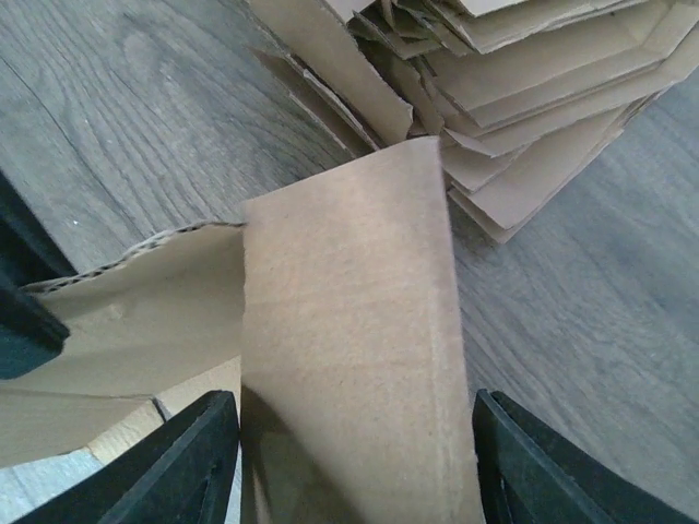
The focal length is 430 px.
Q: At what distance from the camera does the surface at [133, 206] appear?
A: approximately 30.9 centimeters
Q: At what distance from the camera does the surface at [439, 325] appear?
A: approximately 7.3 centimeters
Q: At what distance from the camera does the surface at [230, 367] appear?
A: approximately 28.3 centimeters
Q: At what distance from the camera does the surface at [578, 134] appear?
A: approximately 36.5 centimeters
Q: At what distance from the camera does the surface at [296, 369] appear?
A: approximately 8.8 centimeters
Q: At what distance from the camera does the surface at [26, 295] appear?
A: approximately 7.2 centimeters
